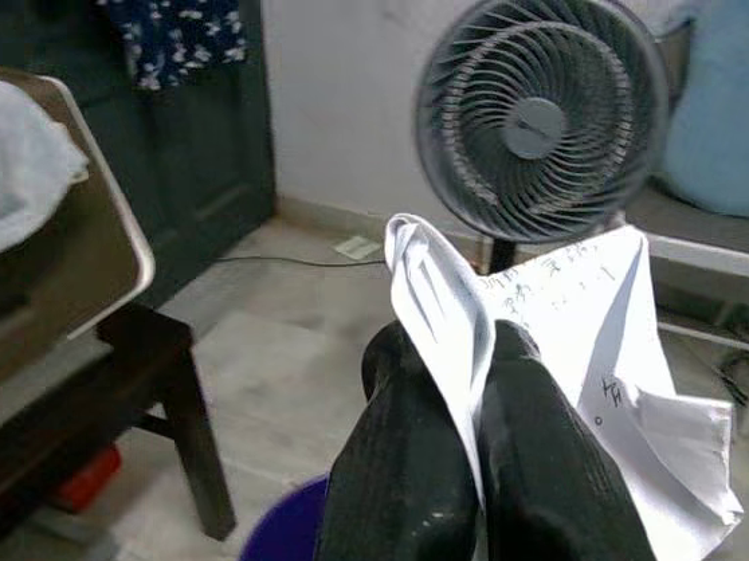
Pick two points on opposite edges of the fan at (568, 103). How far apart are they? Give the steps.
Physical span ≈ 25.6 cm
Opposite edges: (422, 164), (662, 65)
Span in the image = sqrt((662 - 422)^2 + (164 - 65)^2) = 260 px
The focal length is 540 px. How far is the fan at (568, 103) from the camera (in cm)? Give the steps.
Distance = focal length * physical span / span in the image = 540 * 25.6 / 260 = 53.2 cm
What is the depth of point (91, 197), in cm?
47.4
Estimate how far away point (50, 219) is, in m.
0.439
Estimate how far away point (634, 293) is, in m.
0.131
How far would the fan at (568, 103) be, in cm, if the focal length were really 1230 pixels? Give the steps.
Distance = focal length * physical span / span in the image = 1230 * 25.6 / 260 = 121.1 cm
